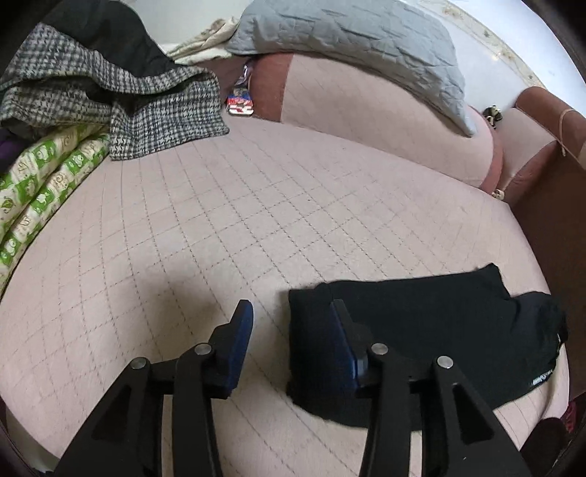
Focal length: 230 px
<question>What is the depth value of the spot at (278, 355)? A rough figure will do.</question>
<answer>about 7 inches</answer>
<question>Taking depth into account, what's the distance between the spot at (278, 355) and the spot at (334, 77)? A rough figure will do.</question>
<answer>about 22 inches</answer>
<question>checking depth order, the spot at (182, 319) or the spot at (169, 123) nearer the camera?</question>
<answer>the spot at (182, 319)</answer>
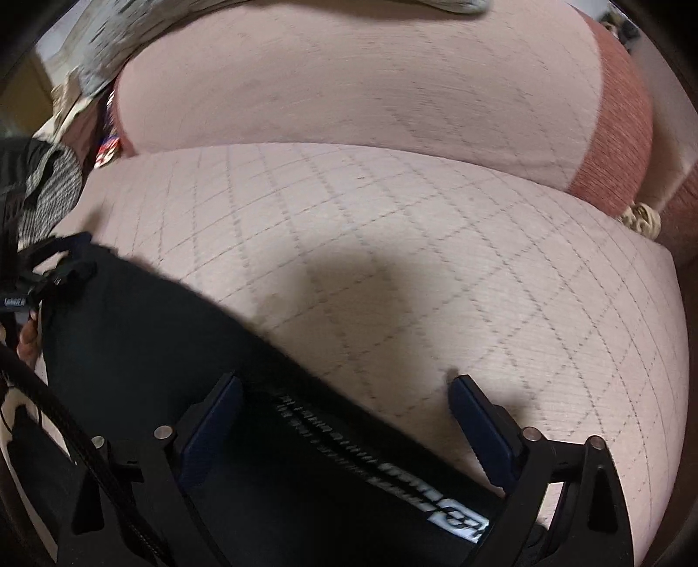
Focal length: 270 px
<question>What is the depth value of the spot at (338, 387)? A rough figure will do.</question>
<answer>about 4 inches</answer>
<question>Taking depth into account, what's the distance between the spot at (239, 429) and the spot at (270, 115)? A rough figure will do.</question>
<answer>about 10 inches</answer>
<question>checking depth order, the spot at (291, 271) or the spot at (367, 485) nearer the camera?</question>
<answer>the spot at (367, 485)</answer>
